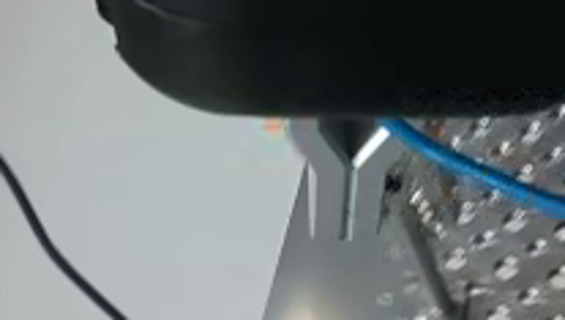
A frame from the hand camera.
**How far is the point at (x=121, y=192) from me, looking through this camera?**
1046 millimeters.

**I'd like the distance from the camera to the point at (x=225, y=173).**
1011 millimeters.

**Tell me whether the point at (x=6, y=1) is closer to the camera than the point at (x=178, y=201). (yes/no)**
No.

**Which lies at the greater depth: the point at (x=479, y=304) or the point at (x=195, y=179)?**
The point at (x=195, y=179).

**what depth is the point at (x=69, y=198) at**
1068 millimeters.

